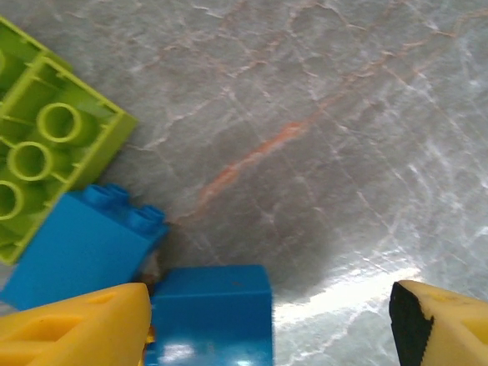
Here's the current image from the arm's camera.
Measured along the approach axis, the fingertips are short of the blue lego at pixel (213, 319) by 0.6 centimetres.
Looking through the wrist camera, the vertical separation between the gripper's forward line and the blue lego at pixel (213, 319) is 1.5 centimetres down.
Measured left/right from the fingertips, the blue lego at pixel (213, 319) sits 1.7 centimetres left.
